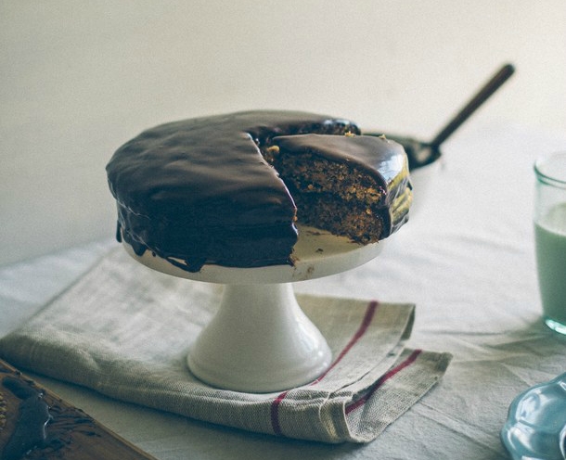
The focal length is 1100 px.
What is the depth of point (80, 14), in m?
0.904
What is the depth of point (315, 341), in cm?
75.7
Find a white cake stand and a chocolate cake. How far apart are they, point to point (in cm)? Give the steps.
White cake stand: pixel (265, 315), depth ≈ 73.9 cm
Chocolate cake: pixel (254, 185), depth ≈ 68.5 cm
Difference in the image plane ≈ 8.5 cm
Depth difference = 73.9 - 68.5 = 5.4 cm
Straight-line distance = sqrt(difference in the image plane^2 + depth difference^2) = sqrt(8.5^2 + 5.4^2) = 10.1 cm
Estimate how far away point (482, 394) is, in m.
0.725
